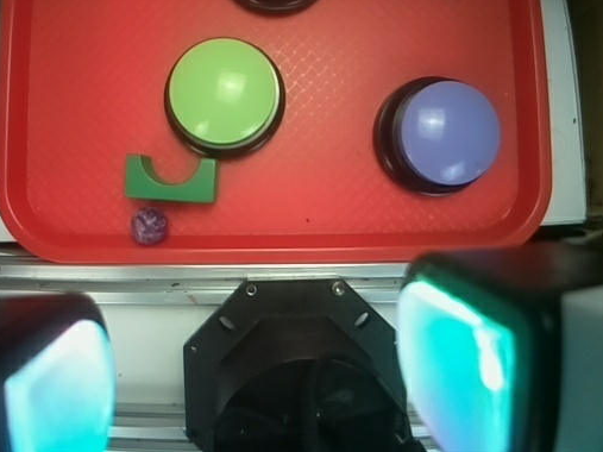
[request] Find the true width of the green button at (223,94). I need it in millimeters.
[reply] 75mm
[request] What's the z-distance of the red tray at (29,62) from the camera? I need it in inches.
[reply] 11.8in
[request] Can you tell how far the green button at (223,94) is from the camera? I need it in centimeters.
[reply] 26.4cm
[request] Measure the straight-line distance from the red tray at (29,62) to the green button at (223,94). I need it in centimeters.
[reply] 16.5cm
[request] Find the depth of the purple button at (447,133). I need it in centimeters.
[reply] 26.1cm
